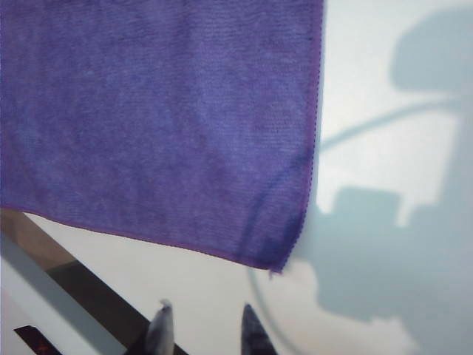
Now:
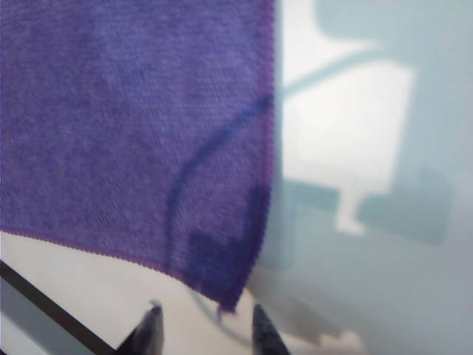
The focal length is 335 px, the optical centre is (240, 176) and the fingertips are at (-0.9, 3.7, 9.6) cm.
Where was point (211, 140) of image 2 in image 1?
[268, 157]
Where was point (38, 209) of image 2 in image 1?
[121, 210]
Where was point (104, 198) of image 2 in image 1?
[181, 200]
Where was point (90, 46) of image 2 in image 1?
[192, 93]
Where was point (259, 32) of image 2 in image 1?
[309, 89]
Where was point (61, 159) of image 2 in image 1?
[151, 171]
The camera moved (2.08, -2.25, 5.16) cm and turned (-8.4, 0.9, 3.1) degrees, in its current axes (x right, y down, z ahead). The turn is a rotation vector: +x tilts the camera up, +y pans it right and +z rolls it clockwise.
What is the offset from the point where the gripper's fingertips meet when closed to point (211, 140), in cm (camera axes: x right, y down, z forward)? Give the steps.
In image 1: (268, 157)
Lens distortion: small
With the camera's turn undone = (268, 157) rotated by (8.4, -0.9, -3.1) degrees = (261, 106)
Disparity in x = 261 - 211 = 50 px
Pixels from centre = 261 - 240 = 21 px
Depth = (focal length · move right - pixels from centre · move ahead) / disparity = (335 · 2.08 - 21 · 5.16) / 50 = (696.8 - 108.36) / 50 = 588.44 / 50 = 11.8 cm
Right of the camera = (x - centre x) · depth / focal length = (211 - 240) · 11.8 / 335 = -1.0 cm
Down from the camera = (y - centre y) · depth / focal length = (140 - 176) · 11.8 / 335 = -1.3 cm
Offset = (right, down, depth) - fingertips = (-1.0, -1.3, 11.8) - (-0.9, 3.7, 9.6) = (-0.1, -5.0, 2.2) cm
Between the fingers? no
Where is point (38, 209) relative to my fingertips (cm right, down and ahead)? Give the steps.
In image 1: (121, 210)
Lens distortion: small
With the camera's turn undone = (121, 210) rotated by (8.4, -0.9, -3.1) degrees = (116, 167)
Disparity in x = 116 - 38 = 78 px
Pixels from centre = 116 - 240 = -124 px
Depth = (focal length · move right - pixels from centre · move ahead) / disparity = (335 · 2.08 - (-124) · 5.16) / 78 = (696.8 - (-639.84)) / 78 = 1336.64 / 78 = 17.1 cm
Right of the camera = (x - centre x) · depth / focal length = (38 - 240) · 17.1 / 335 = -10.3 cm
Down from the camera = (y - centre y) · depth / focal length = (209 - 176) · 17.1 / 335 = 1.7 cm
Offset = (right, down, depth) - fingertips = (-10.3, 1.7, 17.1) - (-0.9, 3.7, 9.6) = (-9.4, -2.0, 7.5) cm
Between the fingers? no
